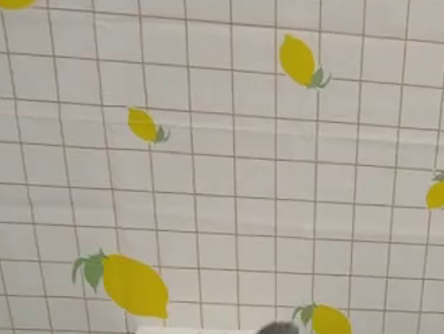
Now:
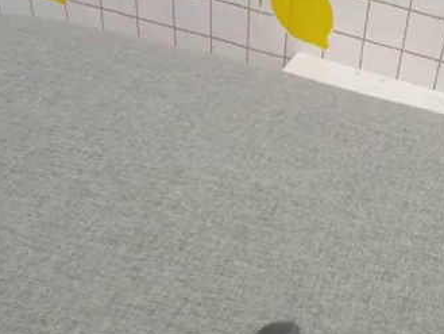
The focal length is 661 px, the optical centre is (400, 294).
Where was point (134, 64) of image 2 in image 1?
out of view
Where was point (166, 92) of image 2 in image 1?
out of view
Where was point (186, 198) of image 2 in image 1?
out of view
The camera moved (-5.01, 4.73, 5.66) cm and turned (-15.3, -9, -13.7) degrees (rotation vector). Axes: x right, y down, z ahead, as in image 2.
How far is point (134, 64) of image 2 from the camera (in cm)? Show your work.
Match in image 1: out of view, so can't triangulate
Depth by eye ≈ 32.7 cm
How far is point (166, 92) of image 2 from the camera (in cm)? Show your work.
Match in image 1: out of view, so can't triangulate
Depth by eye ≈ 30.8 cm
